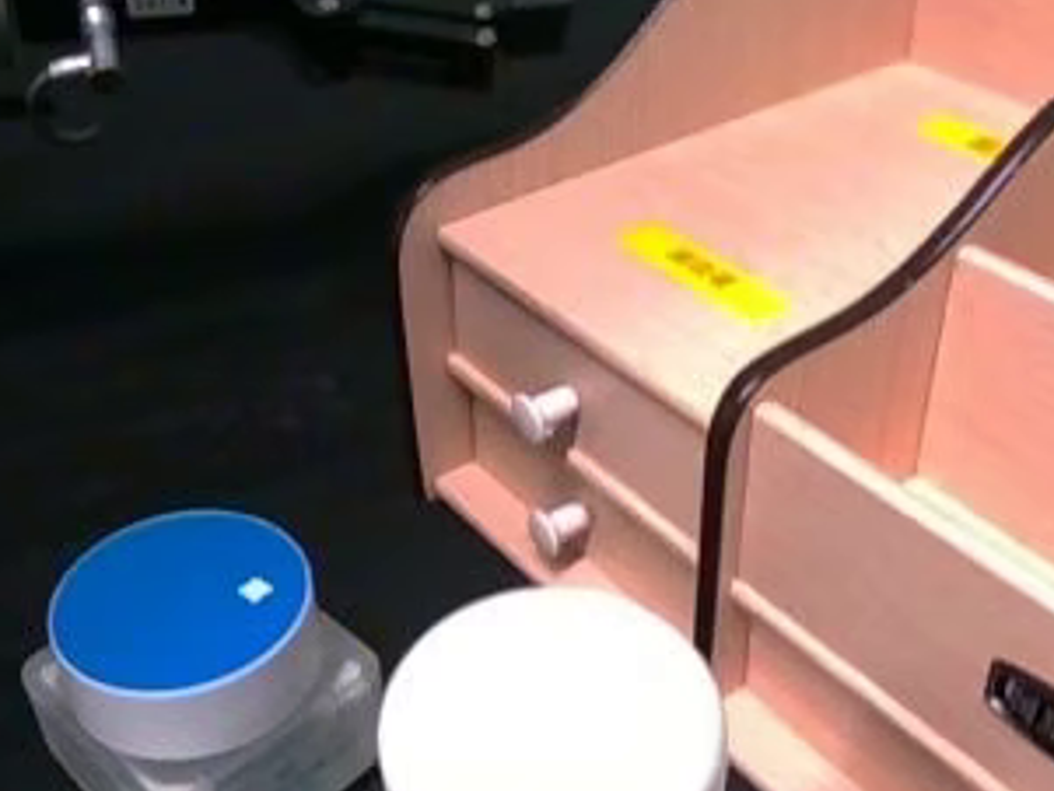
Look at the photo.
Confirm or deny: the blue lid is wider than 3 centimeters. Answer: Yes
